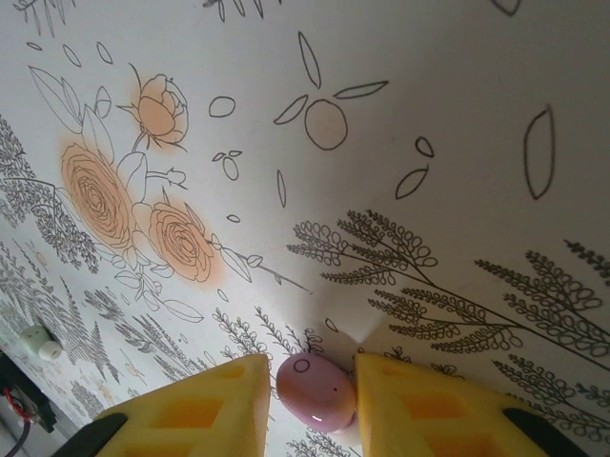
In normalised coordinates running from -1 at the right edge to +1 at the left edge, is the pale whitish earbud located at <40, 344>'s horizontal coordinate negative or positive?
positive
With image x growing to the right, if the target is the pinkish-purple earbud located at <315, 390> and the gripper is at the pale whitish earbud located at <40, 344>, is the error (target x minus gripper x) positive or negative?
positive
